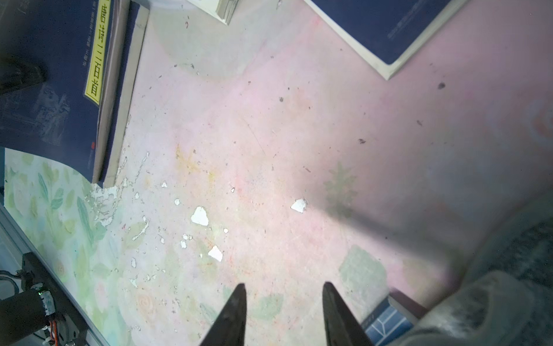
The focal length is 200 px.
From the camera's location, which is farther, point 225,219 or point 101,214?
point 101,214

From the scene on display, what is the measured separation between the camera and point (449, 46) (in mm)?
106

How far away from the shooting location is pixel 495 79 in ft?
0.33

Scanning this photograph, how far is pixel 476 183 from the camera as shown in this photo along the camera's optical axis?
0.346 feet

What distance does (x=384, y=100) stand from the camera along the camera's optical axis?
120 mm

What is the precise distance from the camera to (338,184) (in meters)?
0.13

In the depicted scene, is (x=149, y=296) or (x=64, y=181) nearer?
(x=149, y=296)

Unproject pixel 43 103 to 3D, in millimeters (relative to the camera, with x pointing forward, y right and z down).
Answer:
(237, -281, -78)

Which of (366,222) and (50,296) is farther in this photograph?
(50,296)

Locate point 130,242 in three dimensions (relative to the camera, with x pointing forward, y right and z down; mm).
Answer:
(234, -174, 78)

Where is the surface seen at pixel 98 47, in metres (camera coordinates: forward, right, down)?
(0.189, -0.171, -0.112)

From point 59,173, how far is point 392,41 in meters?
0.44

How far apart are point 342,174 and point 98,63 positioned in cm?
24.7

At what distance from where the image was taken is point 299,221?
0.15 m

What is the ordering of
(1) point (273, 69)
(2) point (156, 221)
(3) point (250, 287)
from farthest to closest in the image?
(2) point (156, 221) > (3) point (250, 287) > (1) point (273, 69)

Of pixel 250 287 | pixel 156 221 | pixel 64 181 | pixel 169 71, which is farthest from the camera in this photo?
pixel 64 181

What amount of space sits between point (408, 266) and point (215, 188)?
6.02 inches

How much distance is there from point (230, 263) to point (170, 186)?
9.5 cm

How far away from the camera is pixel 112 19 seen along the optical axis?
179 millimetres

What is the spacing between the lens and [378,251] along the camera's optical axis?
12.6 cm

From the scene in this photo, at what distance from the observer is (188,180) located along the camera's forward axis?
189 mm

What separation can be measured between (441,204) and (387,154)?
3.9 cm

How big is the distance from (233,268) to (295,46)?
17.4 cm
